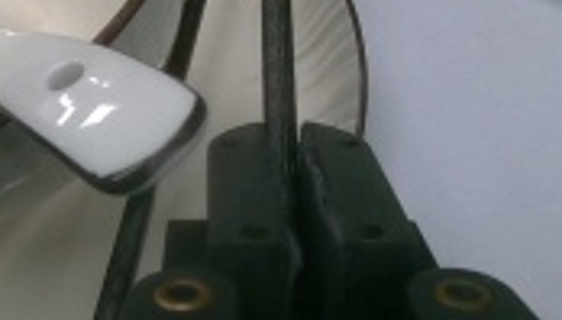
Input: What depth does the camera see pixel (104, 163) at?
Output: Around 0.081 meters.
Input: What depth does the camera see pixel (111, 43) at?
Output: Around 0.110 meters.
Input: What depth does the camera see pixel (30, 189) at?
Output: Around 0.124 meters.
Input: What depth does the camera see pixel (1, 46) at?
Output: Around 0.108 meters.
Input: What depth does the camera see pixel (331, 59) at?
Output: Around 0.167 meters.
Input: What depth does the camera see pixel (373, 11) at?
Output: Around 0.208 meters.
